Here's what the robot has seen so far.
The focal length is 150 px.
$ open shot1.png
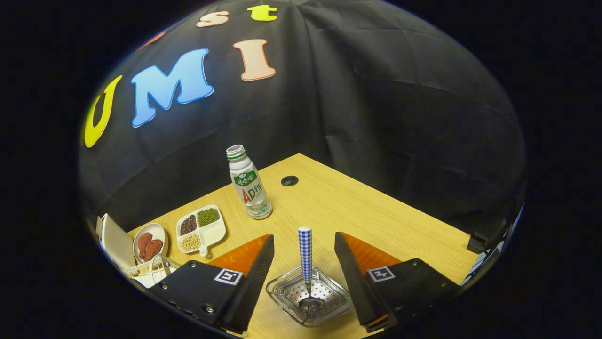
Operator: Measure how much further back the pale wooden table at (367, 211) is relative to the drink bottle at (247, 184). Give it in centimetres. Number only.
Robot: 4.3
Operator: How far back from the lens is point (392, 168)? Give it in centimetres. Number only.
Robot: 66.9
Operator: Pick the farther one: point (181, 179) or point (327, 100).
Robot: point (327, 100)
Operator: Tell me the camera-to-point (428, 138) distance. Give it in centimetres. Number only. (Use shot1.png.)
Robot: 47.2
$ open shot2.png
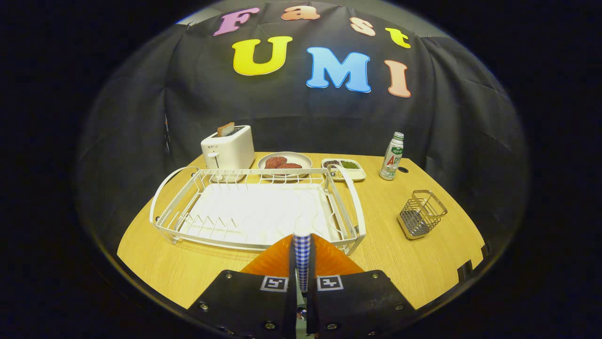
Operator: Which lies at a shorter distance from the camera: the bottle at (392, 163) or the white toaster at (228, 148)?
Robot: white toaster
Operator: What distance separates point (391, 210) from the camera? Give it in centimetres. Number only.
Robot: 37.2
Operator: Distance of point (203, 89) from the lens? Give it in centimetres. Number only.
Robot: 56.1
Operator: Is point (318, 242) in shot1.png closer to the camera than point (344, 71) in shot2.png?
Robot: yes
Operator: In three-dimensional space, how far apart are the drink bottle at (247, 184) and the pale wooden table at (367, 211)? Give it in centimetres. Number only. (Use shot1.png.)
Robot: 25.7
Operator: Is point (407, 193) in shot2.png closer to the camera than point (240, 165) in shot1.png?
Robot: no
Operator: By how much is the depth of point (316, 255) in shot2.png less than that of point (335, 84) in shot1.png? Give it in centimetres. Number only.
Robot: 52.0
